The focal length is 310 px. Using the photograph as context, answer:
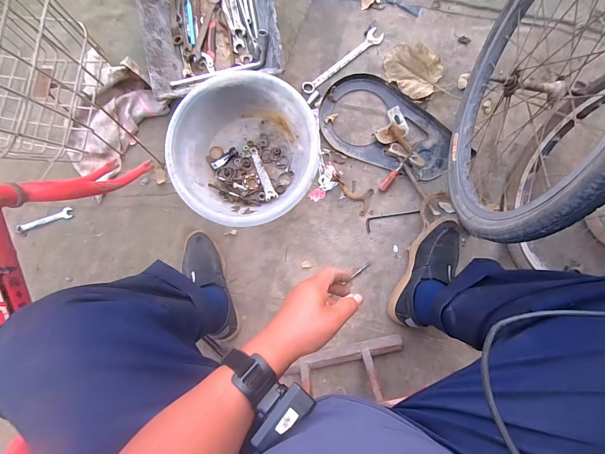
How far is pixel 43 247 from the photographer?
0.779m

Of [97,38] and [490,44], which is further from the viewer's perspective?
[97,38]

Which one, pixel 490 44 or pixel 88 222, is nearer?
pixel 490 44

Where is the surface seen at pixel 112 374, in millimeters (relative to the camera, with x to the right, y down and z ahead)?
(-201, 156, 323)

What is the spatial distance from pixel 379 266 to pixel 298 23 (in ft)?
2.113

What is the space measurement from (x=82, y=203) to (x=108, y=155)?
142mm

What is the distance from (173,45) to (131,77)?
133 millimetres

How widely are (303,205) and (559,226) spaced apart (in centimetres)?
50.4

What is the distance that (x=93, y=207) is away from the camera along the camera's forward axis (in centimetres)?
77.2

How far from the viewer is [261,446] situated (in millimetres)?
298

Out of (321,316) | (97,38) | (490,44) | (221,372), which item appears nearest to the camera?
(221,372)

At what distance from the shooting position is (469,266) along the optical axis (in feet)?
1.906

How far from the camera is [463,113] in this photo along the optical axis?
0.652m

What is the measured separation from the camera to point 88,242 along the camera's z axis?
0.765 metres

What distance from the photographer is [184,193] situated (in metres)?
0.673

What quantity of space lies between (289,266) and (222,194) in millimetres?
245

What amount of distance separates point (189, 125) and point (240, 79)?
0.154 m

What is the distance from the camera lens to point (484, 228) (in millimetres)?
478

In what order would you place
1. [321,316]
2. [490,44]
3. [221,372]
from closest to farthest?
1. [221,372]
2. [321,316]
3. [490,44]

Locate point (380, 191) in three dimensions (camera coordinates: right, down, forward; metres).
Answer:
(0.193, -0.088, 0.756)

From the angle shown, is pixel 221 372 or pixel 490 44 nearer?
pixel 221 372

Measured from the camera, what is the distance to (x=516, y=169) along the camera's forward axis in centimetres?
71.4

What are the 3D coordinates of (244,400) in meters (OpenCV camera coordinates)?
(-0.057, 0.171, 0.301)
